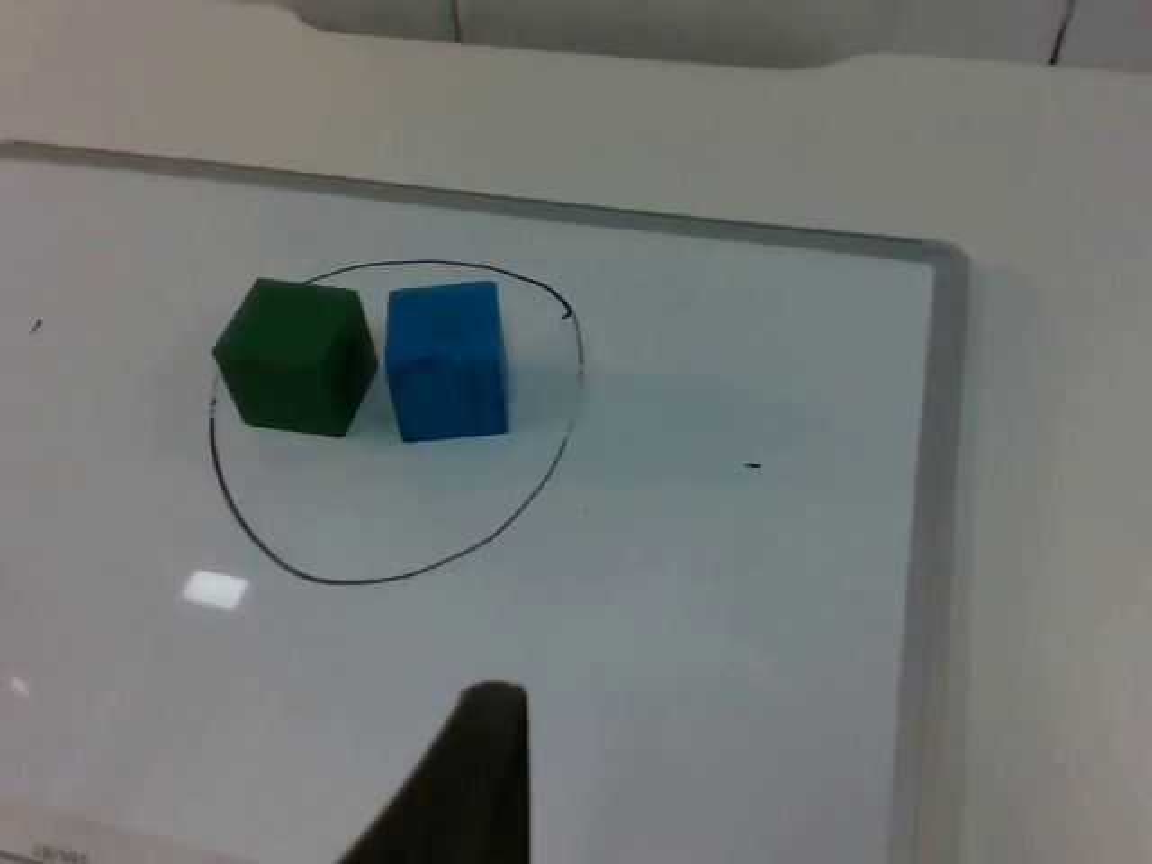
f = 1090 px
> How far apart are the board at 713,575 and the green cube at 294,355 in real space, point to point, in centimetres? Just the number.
20.3
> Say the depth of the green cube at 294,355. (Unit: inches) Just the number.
18.7
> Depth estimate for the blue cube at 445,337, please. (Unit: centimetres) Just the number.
47.6
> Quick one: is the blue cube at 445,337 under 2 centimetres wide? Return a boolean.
False
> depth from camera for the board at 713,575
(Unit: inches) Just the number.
17.8
